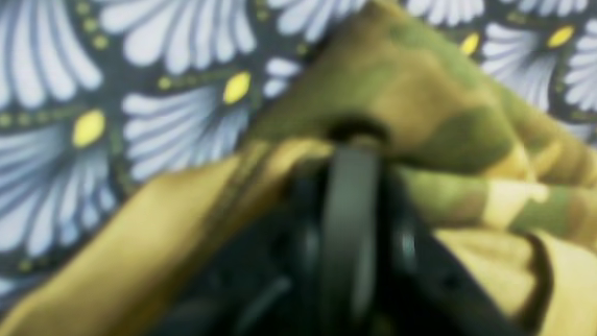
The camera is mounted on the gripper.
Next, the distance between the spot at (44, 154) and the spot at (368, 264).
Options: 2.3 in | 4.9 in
2.3 in
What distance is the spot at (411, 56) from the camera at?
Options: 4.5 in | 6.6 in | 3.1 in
4.5 in
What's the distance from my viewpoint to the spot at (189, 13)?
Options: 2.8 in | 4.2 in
4.2 in
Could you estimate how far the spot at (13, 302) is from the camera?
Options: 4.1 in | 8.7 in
4.1 in
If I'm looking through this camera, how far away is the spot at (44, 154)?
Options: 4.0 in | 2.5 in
4.0 in
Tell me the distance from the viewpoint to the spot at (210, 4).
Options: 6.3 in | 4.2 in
4.2 in
